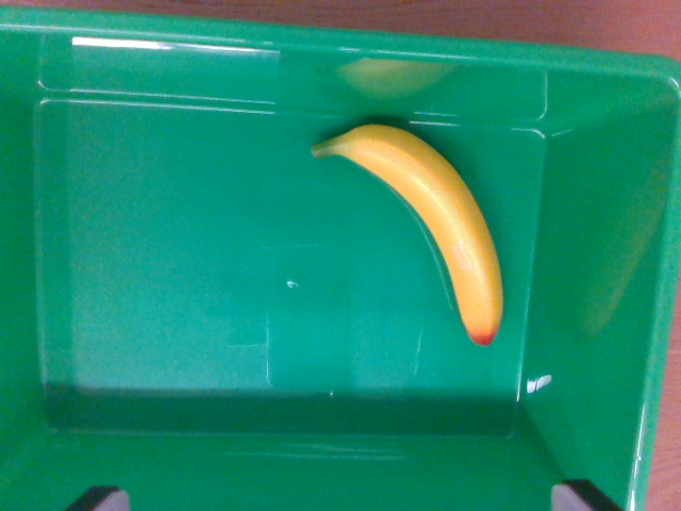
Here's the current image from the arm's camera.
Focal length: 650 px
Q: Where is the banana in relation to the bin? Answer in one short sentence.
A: The banana is lying inside the bin.
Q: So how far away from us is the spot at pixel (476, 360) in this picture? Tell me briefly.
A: The spot at pixel (476, 360) has a depth from the camera of 48.1 centimeters.
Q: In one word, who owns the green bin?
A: Unknown
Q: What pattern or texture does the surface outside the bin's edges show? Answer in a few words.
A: Reddish-brown wood grain
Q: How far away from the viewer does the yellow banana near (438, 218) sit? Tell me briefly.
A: The z-distance from the camera to the yellow banana near (438, 218) is 42.4 centimeters.
